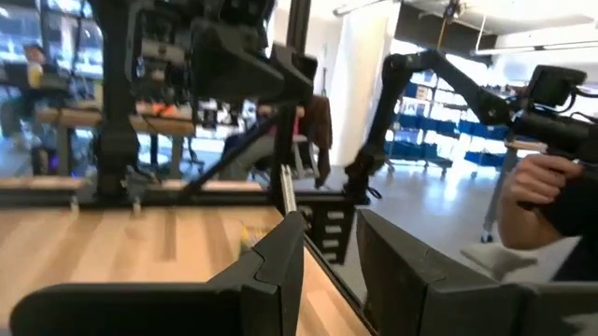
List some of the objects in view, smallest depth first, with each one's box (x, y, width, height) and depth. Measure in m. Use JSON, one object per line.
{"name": "wooden desk", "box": [0, 207, 369, 129], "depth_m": 0.457}
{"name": "wooden desk", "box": [36, 108, 159, 28], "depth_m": 1.651}
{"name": "yellow object", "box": [28, 63, 15, 26], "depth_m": 3.086}
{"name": "blue storage bin", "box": [464, 151, 16, 13], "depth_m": 5.066}
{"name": "blue storage bin", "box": [399, 114, 23, 15], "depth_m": 5.177}
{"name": "blue storage bin", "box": [436, 121, 21, 14], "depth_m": 5.179}
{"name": "blue storage bin", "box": [420, 118, 19, 13], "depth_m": 5.188}
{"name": "blue storage bin", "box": [392, 142, 17, 15], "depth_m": 5.247}
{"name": "blue storage bin", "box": [406, 144, 17, 15], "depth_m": 5.251}
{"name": "blue storage bin", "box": [423, 144, 15, 16], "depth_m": 5.271}

